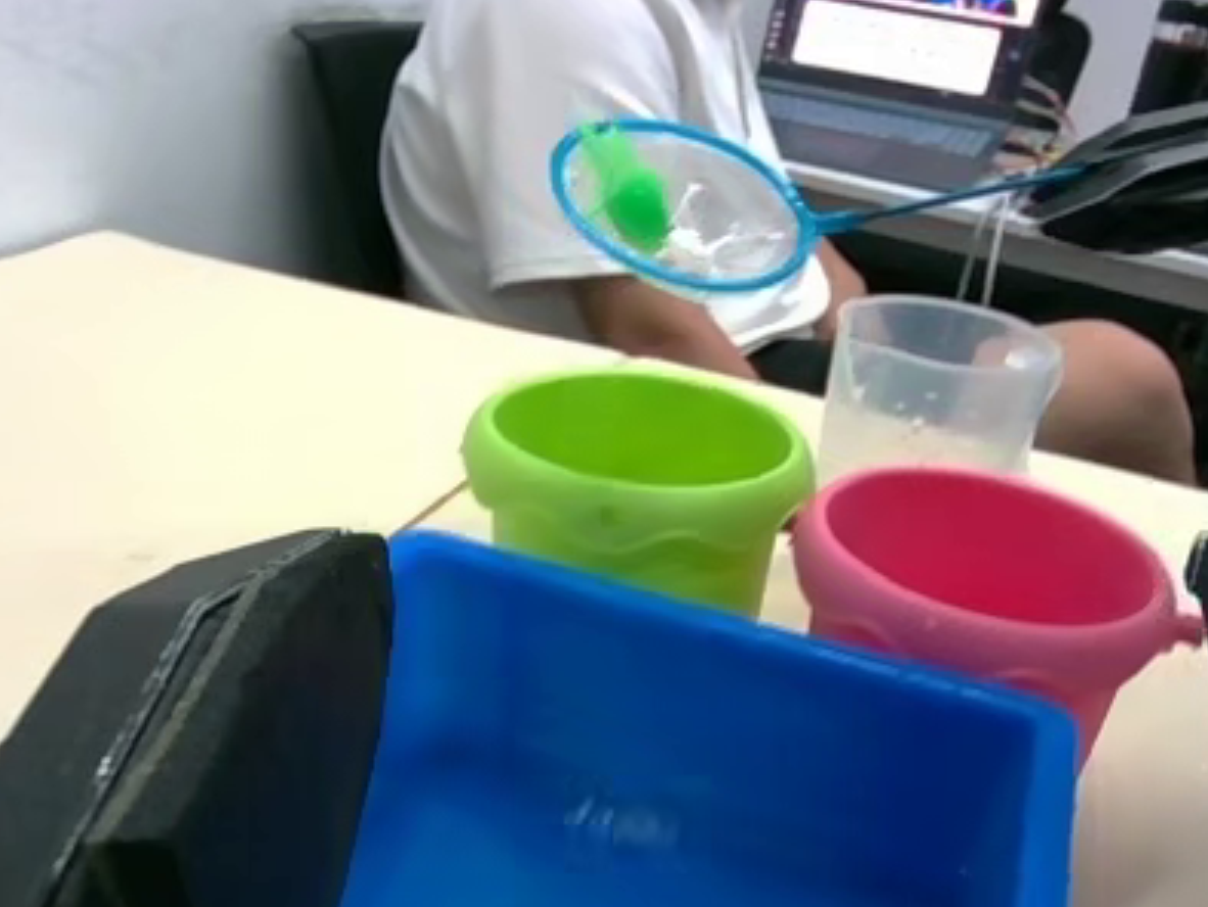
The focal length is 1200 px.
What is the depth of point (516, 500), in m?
0.353
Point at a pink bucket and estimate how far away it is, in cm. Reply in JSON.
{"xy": [961, 568], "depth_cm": 39.7}
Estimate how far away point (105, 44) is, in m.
0.775
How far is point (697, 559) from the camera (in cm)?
35.2
